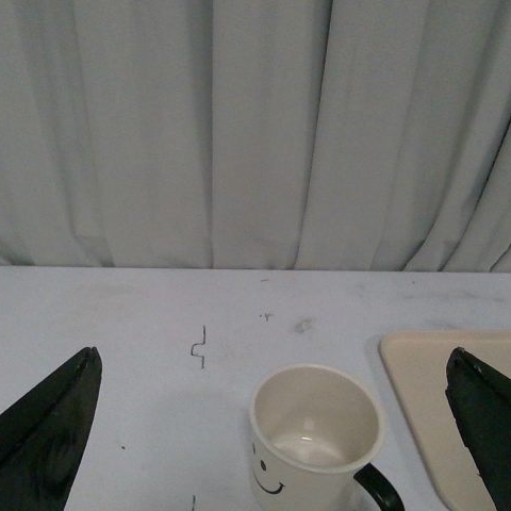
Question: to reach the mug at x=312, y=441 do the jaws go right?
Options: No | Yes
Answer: Yes

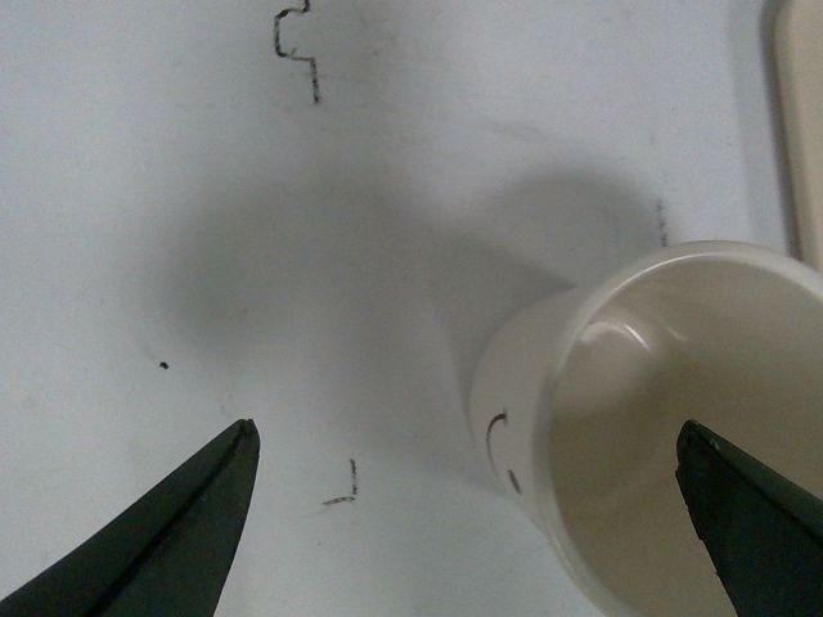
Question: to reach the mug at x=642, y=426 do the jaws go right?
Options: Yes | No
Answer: Yes

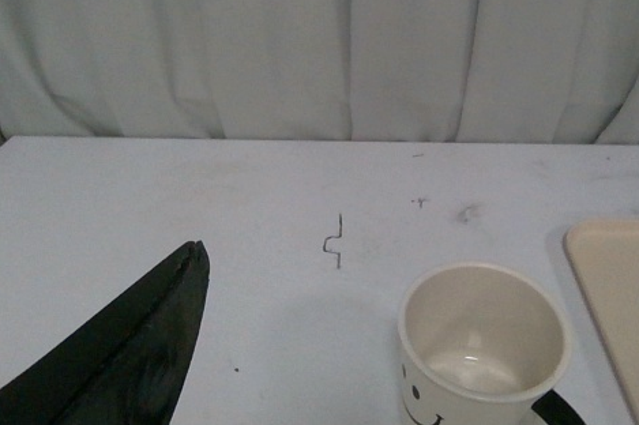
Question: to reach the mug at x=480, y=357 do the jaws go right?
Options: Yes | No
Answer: Yes

